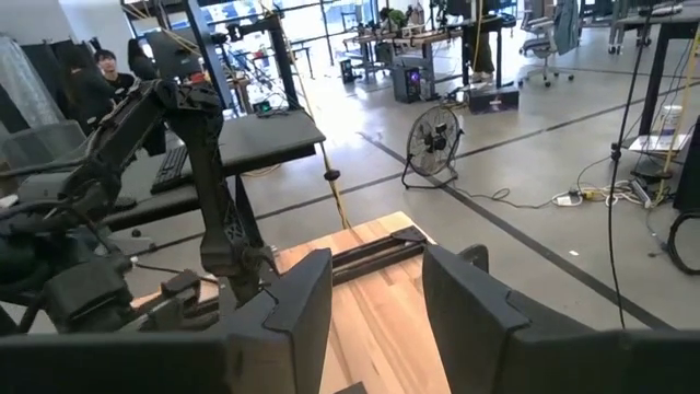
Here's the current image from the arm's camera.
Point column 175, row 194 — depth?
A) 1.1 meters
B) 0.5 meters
A
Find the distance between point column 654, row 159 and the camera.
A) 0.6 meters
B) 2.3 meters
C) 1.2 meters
B
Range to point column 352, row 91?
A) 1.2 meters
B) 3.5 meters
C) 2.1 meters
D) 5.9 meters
D
